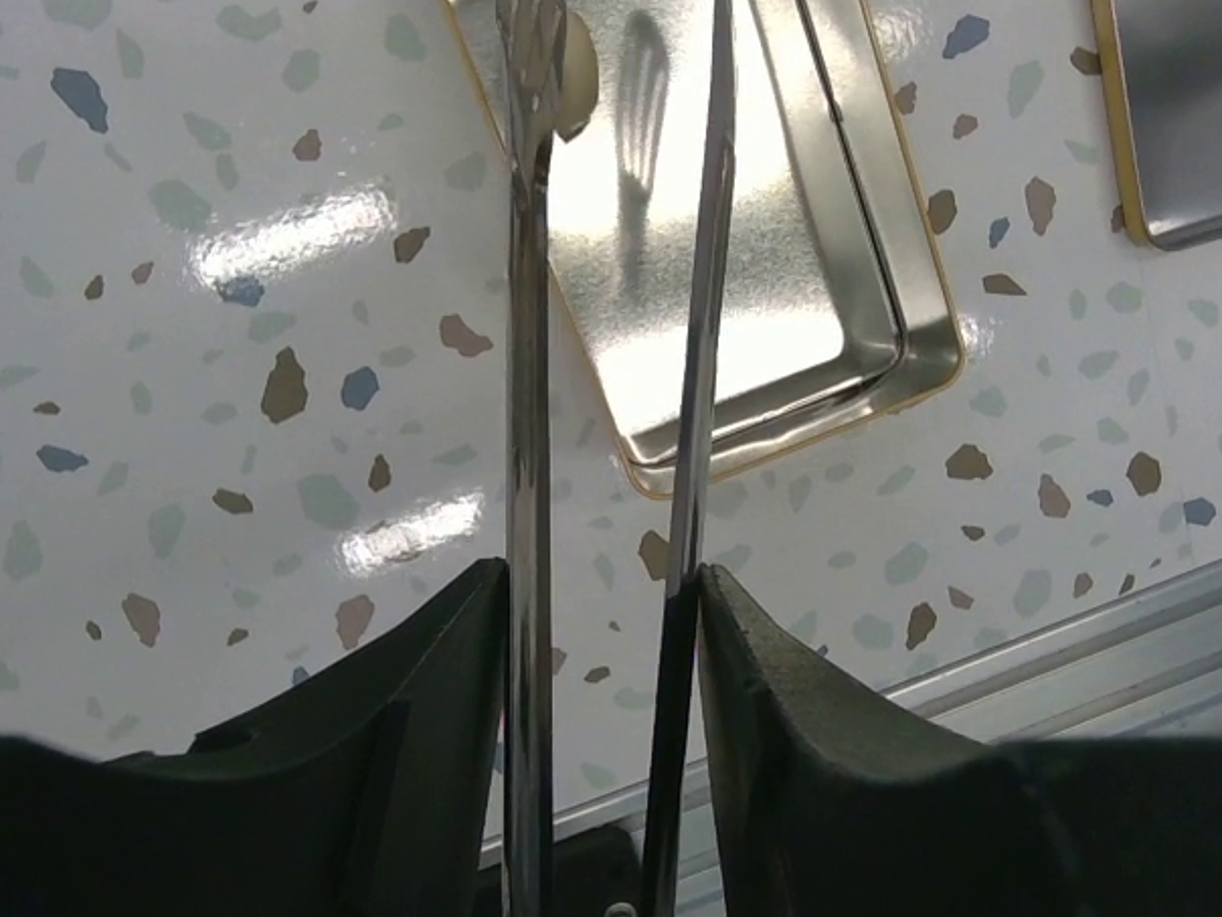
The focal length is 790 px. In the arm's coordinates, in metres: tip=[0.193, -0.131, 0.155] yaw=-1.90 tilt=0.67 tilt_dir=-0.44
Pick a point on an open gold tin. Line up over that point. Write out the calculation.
Open gold tin: pixel (875, 296)
Where the gripper would land: (580, 439)
Gap right in the image ~ 0.108 m
Gap up in the image ~ 0.054 m
Image right, in the arm's axes = (cos(yaw), sin(yaw)) = (cos(-1.90), sin(-1.90)) = (-0.323, -0.946)
Image up, in the arm's axes = (-sin(yaw), cos(yaw)) = (0.946, -0.323)
Move = gap right * image right + gap up * image up = 0.108 * (-0.323, -0.946) + 0.054 * (0.946, -0.323) = (0.016, -0.120) m
Target = tip + move = (0.193, -0.131) + (0.016, -0.120) = (0.209, -0.251) m
Length of the move = sqrt(0.016**2 + (-0.120)**2) = 0.121 m
Already lined up (within 0.02 m)? 0.121 >= 0.02, so no
